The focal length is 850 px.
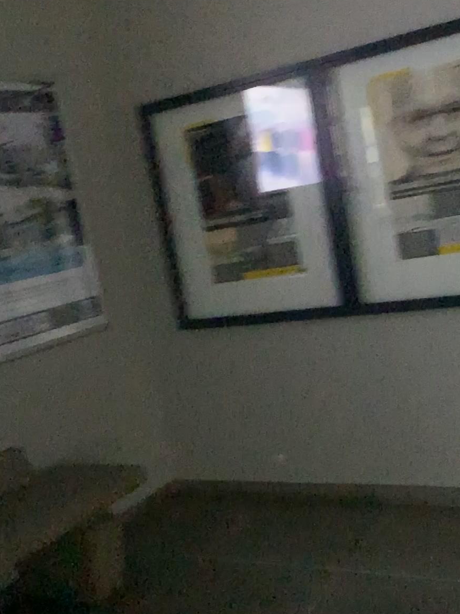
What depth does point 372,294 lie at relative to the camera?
12.1 feet

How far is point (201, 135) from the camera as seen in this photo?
4019mm

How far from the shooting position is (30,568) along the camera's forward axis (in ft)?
11.7

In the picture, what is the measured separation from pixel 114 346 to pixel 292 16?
1761mm

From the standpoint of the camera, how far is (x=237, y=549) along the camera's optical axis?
361 centimetres

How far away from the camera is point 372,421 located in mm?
3837

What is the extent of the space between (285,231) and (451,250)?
0.79m

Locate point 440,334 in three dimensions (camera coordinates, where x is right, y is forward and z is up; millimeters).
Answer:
(895, 3582, -116)

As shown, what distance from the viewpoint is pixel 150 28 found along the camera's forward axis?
4.05 m

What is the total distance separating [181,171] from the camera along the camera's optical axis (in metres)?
4.11

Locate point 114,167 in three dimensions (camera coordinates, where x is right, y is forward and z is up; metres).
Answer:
(-0.58, 4.24, 0.70)

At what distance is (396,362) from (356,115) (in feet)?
3.55

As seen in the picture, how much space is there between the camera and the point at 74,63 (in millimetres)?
4126

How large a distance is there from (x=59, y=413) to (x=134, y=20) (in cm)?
191

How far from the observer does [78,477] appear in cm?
352

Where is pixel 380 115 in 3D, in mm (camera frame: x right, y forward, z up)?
(629, 3513, 800)
